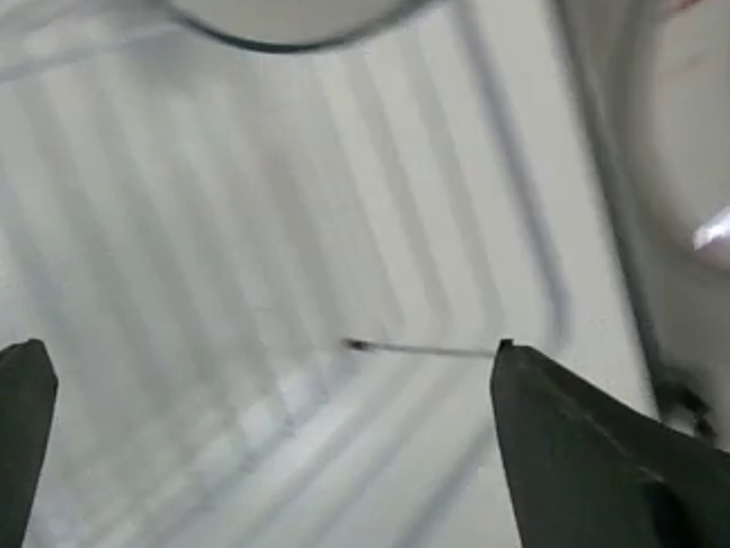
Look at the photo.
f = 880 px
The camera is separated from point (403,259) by 55.3 centimetres.
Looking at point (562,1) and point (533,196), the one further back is point (562,1).
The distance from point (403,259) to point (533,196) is 21.1 centimetres.
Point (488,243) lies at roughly 65.0 centimetres from the camera.
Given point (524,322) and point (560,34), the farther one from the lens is point (560,34).
